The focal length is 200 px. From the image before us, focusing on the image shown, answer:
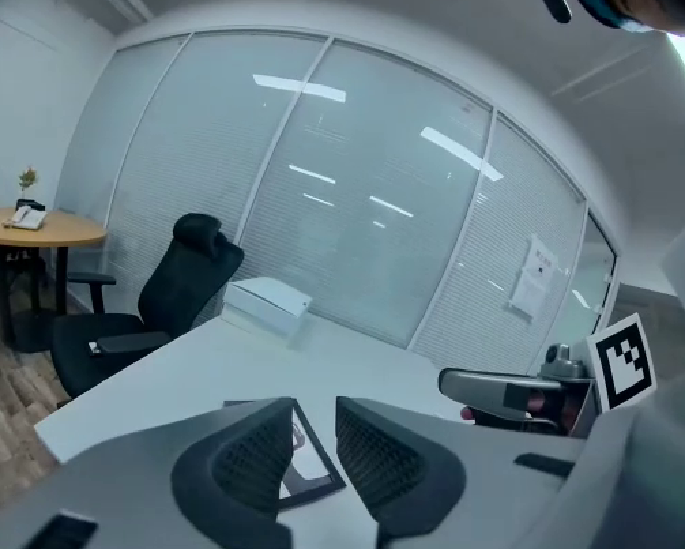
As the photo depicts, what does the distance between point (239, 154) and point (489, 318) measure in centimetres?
179.1

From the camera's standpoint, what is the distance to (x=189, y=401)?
26.5 cm

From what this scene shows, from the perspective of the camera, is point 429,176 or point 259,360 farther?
point 429,176

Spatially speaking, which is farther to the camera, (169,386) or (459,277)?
(459,277)

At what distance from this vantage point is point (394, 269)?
3.645 feet

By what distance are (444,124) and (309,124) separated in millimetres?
779

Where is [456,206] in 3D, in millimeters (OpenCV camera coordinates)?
(651, -393, 1104)

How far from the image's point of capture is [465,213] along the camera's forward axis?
1111 mm

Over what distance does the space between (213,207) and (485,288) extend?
1.67m

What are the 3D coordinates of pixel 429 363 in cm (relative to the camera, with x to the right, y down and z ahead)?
(49.3, 48.0, 105.1)

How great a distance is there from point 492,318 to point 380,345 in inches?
31.62

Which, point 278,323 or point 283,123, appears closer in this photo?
point 278,323

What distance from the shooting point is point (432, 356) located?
3.874ft

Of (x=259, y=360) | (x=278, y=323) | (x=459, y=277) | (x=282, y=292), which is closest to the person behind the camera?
(x=259, y=360)

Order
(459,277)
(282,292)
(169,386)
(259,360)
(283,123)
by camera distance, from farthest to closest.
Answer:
(459,277)
(283,123)
(282,292)
(259,360)
(169,386)

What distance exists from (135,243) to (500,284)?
2.39 m

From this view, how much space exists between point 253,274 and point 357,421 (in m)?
1.10

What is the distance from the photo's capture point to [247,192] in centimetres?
101.8

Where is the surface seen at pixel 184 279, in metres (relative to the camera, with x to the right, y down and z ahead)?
(-0.745, 0.011, 0.816)

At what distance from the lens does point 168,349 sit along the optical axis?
353 millimetres

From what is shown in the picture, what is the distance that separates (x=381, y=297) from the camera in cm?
112.1

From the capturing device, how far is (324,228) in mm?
1064

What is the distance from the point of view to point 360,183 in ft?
3.46
